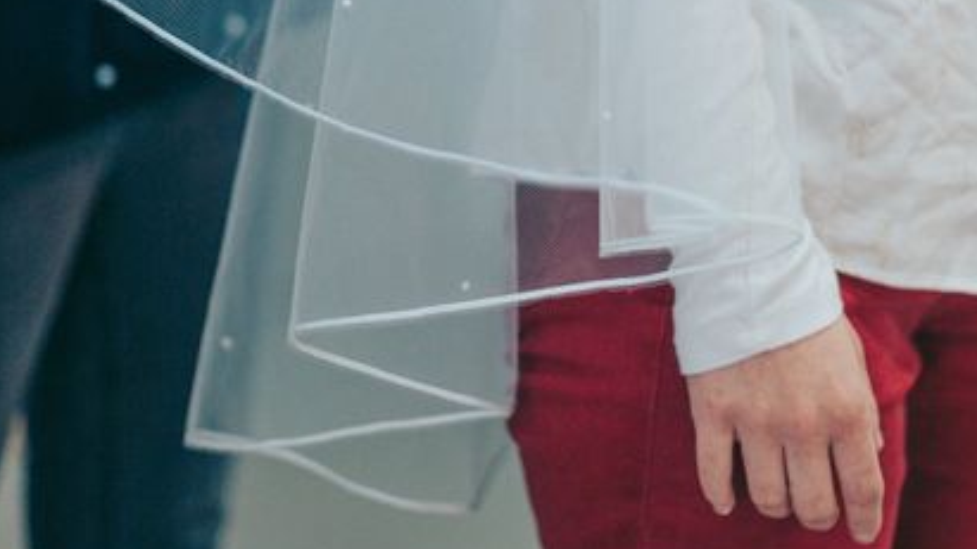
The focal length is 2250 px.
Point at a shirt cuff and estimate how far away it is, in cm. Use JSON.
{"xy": [754, 305], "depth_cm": 112.7}
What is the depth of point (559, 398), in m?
1.22
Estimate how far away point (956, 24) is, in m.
1.23
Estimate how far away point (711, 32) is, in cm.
112.8
